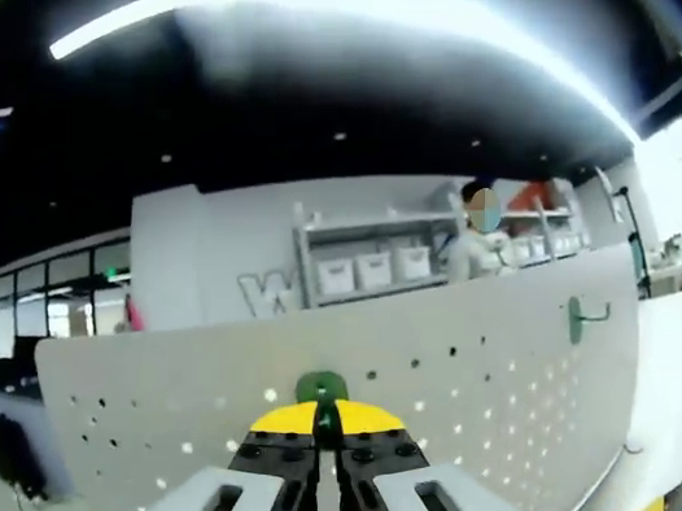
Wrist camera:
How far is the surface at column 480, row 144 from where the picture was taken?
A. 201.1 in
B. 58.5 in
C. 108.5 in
C

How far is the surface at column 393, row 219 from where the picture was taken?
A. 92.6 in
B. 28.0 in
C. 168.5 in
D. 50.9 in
A

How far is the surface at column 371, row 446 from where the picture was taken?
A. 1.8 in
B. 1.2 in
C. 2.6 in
C

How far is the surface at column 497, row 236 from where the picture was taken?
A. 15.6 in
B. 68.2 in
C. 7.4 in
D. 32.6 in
B

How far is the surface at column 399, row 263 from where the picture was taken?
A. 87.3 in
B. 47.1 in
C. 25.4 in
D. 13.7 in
A

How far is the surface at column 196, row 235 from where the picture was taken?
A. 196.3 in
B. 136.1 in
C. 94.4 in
C

